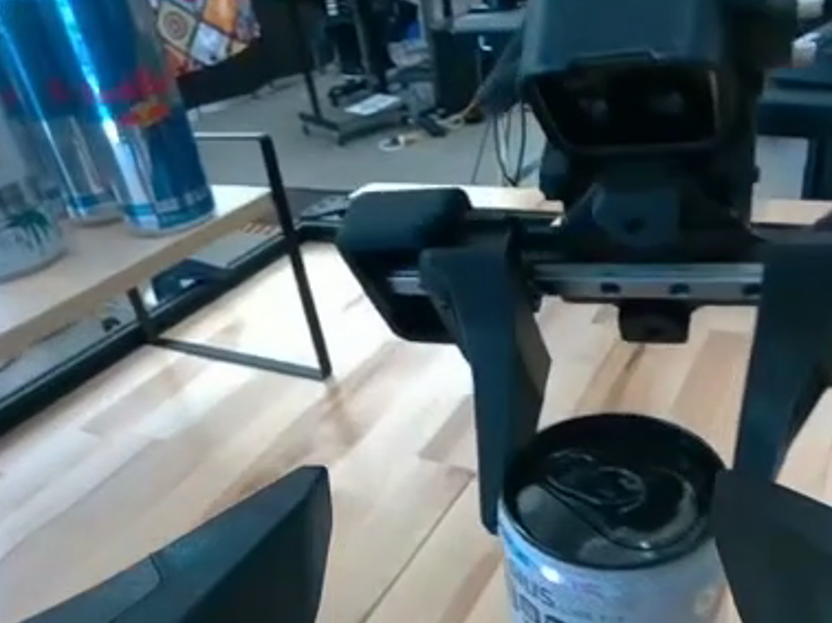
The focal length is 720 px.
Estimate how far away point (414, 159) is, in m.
3.78
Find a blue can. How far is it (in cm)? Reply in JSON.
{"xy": [102, 18], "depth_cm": 34.9}
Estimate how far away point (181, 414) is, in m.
0.52
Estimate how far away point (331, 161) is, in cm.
395.6
